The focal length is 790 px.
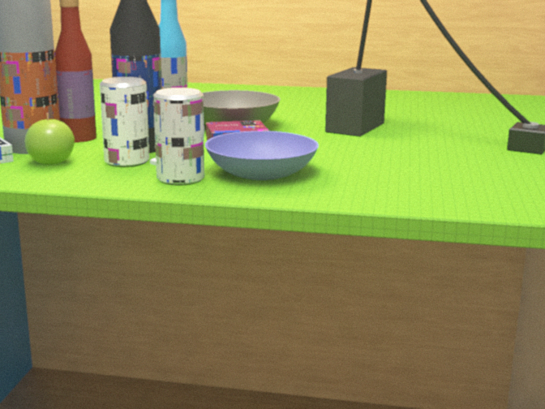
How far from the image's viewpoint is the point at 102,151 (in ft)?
4.030

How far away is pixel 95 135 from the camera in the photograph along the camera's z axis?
1.299 m

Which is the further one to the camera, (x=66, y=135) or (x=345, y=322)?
(x=345, y=322)

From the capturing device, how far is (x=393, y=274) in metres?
1.888

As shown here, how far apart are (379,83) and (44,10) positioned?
567mm

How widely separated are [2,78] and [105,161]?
20.7cm

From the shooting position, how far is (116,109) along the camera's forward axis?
3.647ft

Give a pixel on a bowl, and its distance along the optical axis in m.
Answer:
(238, 101), 1.450 m

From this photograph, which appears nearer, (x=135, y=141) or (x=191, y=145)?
(x=191, y=145)

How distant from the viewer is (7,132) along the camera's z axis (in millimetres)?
1206

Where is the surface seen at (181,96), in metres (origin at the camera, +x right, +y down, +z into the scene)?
(-0.119, -0.141, 1.023)

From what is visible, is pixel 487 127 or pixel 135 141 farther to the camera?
pixel 487 127

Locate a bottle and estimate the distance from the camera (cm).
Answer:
(75,75), 124.4 cm

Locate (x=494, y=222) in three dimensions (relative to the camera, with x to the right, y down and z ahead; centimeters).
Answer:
(26.2, 2.2, 93.8)

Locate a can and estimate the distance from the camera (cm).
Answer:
(179, 135), 103.5 cm

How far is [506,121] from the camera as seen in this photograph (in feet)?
4.785

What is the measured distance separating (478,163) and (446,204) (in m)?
0.211

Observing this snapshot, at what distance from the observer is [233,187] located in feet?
3.460

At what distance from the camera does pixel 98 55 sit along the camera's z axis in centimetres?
183.9

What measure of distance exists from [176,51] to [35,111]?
309 mm
